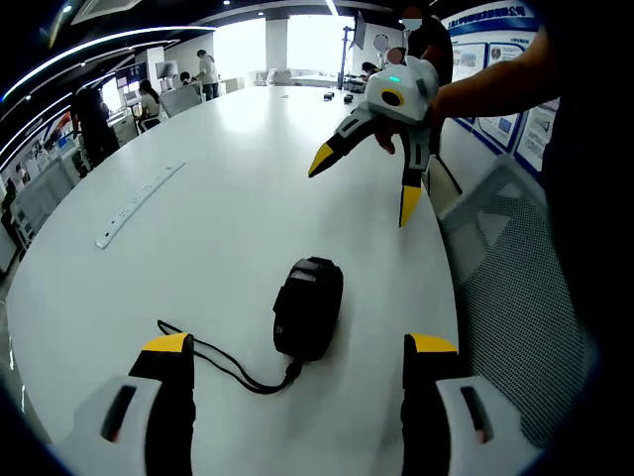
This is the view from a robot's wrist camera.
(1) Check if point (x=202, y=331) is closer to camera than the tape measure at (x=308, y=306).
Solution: No.
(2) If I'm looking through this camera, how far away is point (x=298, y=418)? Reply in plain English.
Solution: It's roughly 14.1 cm from the lens.
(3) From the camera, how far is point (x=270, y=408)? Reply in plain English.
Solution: 14.6 cm, roughly.
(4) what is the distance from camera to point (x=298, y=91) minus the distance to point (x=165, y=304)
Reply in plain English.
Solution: It's 101.7 cm deeper.
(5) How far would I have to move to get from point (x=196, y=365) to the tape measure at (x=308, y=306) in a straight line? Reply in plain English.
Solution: Somewhere around 14.2 cm.
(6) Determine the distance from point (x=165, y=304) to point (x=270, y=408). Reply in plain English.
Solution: 16.8 cm or so.
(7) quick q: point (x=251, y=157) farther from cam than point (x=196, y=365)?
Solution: Yes.
